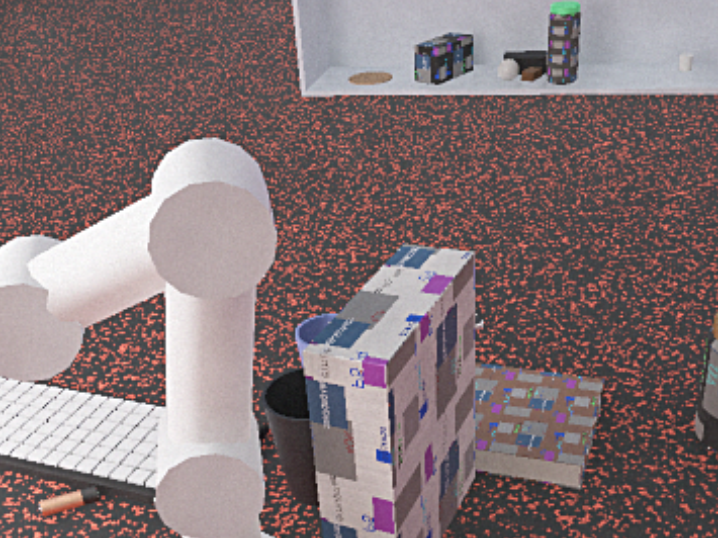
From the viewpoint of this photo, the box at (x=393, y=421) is 599 millimetres away.
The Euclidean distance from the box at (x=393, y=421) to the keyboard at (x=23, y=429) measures 469 millimetres.
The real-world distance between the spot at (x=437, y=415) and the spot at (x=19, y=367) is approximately 301 millimetres.
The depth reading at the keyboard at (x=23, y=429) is 897 millimetres.
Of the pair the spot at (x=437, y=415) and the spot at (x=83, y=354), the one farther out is the spot at (x=83, y=354).
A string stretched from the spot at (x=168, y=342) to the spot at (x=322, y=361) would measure 99 millimetres.
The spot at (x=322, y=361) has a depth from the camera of 594 millimetres.
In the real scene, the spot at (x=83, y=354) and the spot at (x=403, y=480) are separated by 551 millimetres, point to point.
